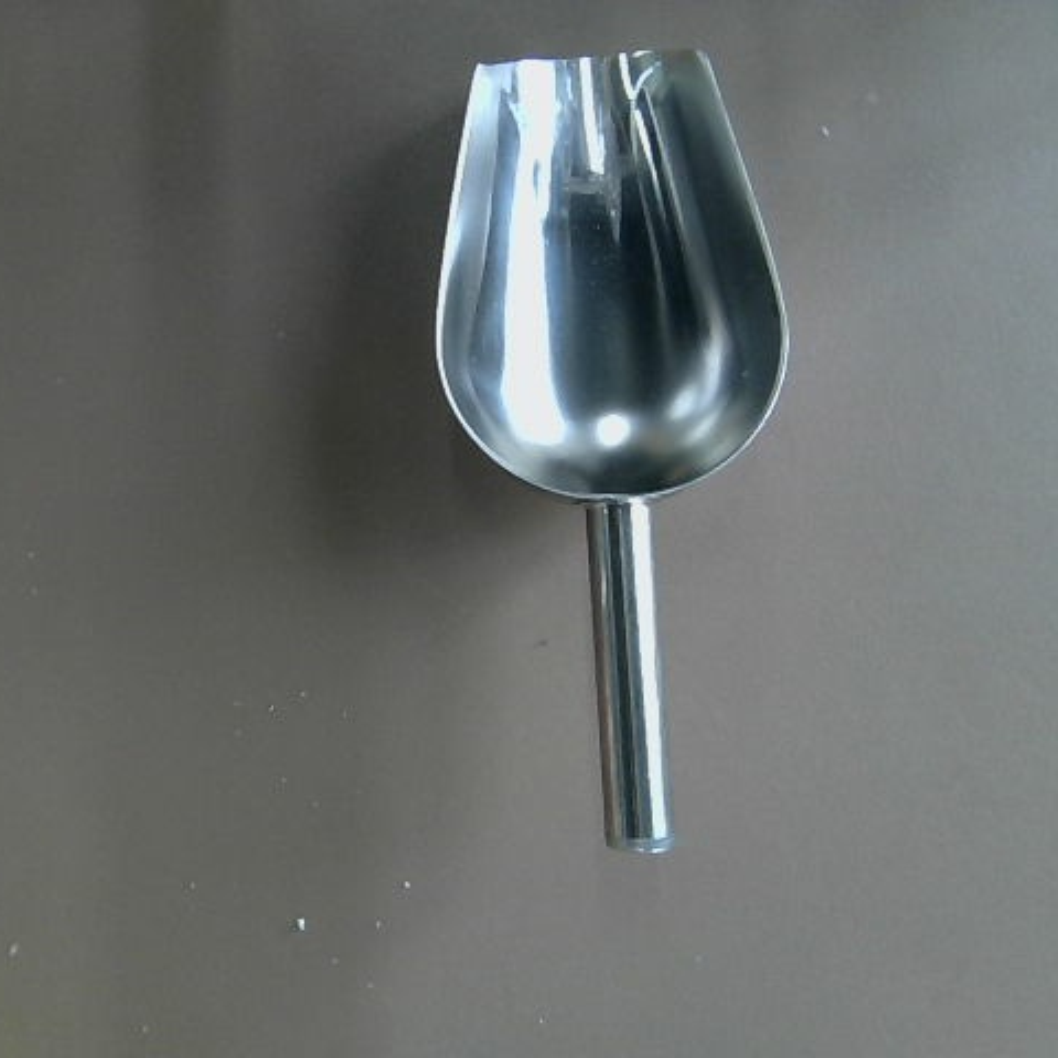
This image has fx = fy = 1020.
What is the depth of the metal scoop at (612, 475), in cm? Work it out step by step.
Physical span ≈ 23.3 cm
Opposite edges: (612, 56), (612, 845)
Span in pixels = 845 - 56 = 789 px
Depth = focal length × physical span / span in pixels = 1020 × 23.3 / 789 = 30.1 cm
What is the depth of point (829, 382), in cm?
31.9
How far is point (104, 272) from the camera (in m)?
0.334
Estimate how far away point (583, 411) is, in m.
0.301
